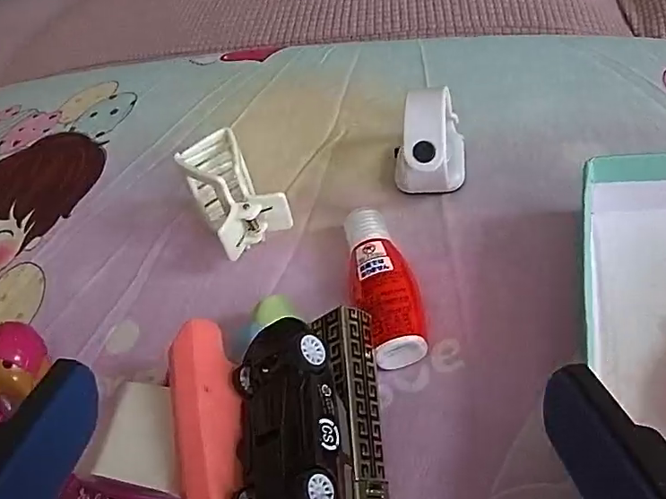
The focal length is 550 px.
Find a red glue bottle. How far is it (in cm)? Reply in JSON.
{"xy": [383, 282], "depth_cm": 21.2}
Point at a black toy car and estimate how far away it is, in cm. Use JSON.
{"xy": [298, 492], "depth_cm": 13.6}
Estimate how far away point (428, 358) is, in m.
0.20
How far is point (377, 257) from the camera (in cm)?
22.2
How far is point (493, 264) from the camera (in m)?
0.22
